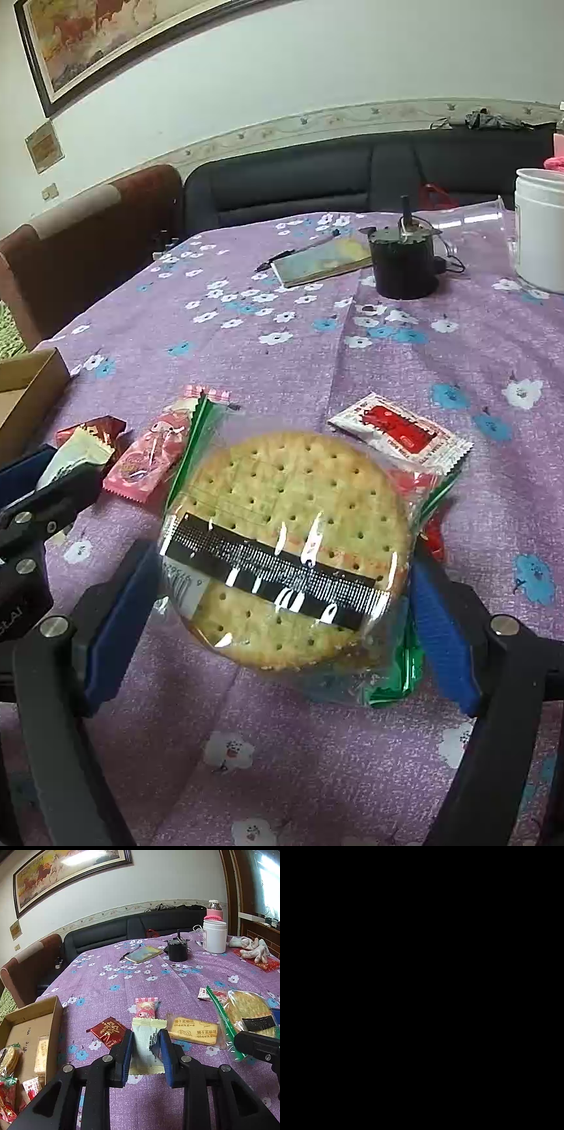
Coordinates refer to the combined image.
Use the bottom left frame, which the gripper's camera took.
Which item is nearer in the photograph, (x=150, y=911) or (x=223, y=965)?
(x=223, y=965)

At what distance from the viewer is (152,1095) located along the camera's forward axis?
0.365 feet

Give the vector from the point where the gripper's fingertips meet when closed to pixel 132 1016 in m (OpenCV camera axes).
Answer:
(-0.018, 0.001, 0.092)

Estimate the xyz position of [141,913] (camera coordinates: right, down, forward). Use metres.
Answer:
(0.012, -0.847, 1.300)

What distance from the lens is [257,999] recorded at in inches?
4.38

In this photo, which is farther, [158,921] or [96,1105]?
[158,921]

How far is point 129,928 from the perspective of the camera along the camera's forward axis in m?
1.28

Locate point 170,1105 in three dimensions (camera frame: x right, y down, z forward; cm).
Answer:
(3.1, 12.1, 9.7)

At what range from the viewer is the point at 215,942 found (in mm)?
357

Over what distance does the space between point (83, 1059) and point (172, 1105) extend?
0.14 meters

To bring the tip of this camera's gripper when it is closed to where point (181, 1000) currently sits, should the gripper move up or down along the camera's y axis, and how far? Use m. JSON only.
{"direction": "up", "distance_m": 0.024}

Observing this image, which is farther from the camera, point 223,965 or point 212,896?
point 212,896

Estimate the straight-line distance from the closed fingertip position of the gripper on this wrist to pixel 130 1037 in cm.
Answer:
2.7

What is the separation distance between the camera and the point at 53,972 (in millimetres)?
1203

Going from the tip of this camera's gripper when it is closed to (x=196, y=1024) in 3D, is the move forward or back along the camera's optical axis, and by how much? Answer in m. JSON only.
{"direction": "forward", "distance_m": 0.042}

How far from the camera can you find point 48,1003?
245mm

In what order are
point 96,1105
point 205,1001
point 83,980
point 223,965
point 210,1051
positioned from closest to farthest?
point 96,1105 < point 210,1051 < point 205,1001 < point 223,965 < point 83,980

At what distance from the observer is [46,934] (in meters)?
1.45

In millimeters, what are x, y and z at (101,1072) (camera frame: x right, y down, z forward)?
(-22, 47, 62)

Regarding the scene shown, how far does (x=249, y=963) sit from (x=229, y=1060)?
31.4 centimetres

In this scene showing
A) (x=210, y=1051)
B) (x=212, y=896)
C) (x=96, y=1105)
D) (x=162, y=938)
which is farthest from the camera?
(x=212, y=896)

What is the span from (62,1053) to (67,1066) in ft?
0.47

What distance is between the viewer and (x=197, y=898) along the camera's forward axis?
126.3 cm

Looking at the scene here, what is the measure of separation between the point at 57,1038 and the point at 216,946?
1.592 ft

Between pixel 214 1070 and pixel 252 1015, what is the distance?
3.13 inches

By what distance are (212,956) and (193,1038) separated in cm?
29.1

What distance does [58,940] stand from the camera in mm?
1433
